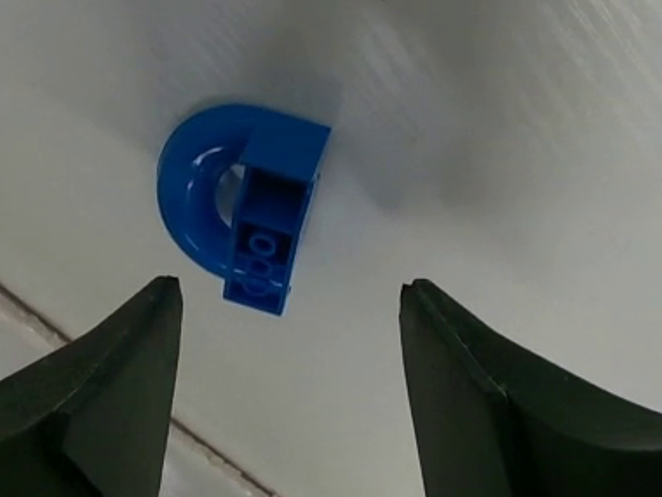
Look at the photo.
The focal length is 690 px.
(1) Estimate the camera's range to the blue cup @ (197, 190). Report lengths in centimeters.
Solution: 16.4 cm
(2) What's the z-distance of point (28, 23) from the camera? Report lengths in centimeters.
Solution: 15.0 cm
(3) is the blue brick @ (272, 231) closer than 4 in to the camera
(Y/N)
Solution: N
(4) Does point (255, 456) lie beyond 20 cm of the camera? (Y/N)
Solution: Y
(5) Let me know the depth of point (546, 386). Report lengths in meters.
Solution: 0.088 m
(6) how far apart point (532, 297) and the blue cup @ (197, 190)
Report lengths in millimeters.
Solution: 88 mm
